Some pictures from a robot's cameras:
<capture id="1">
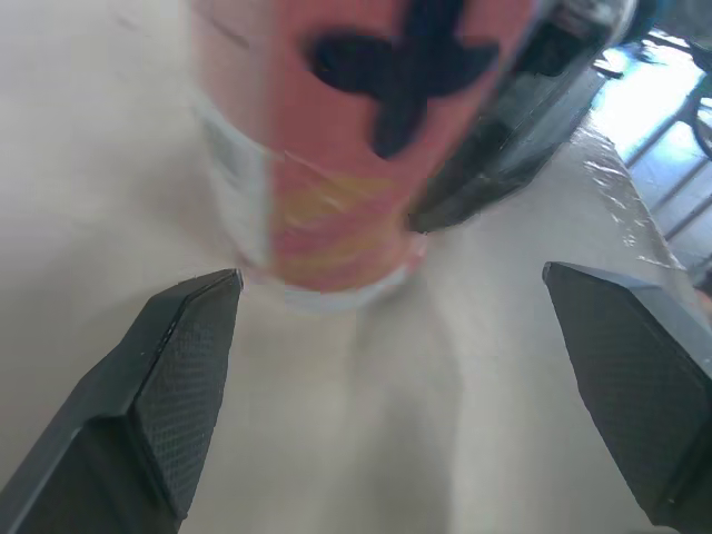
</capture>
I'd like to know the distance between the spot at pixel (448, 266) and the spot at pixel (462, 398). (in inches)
Approx. 2.3 inches

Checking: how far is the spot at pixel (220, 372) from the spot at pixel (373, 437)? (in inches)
Approx. 2.1 inches

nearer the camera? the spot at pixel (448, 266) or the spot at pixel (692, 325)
The spot at pixel (692, 325)

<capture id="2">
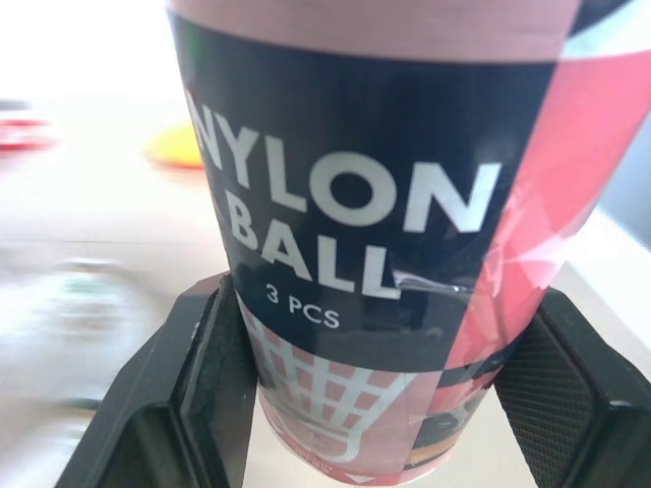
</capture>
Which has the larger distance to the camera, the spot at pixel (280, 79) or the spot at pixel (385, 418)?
The spot at pixel (385, 418)

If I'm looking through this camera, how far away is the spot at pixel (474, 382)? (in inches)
Approx. 2.6 inches

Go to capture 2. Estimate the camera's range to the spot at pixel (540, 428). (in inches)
Approx. 2.7 inches

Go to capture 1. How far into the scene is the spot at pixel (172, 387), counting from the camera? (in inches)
Approx. 2.6 inches

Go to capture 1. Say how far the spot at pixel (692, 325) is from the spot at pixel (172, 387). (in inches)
Approx. 3.1 inches

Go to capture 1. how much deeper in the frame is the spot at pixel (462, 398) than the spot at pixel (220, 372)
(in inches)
Approx. 1.9 inches

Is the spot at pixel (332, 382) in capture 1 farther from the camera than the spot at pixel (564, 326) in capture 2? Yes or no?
Yes

